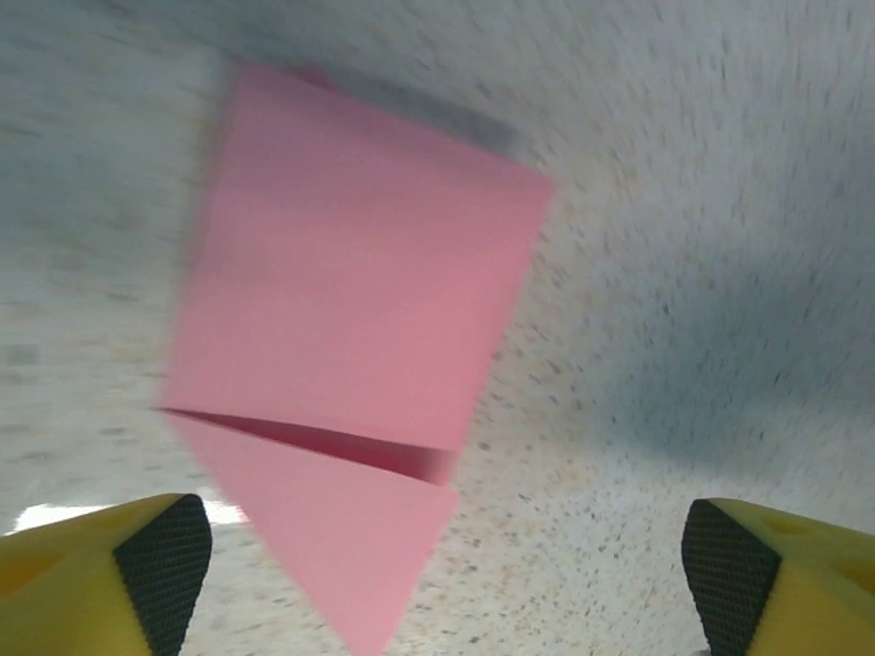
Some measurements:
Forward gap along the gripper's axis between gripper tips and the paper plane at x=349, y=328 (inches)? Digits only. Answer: 3.2
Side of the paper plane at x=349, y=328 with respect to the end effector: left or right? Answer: left
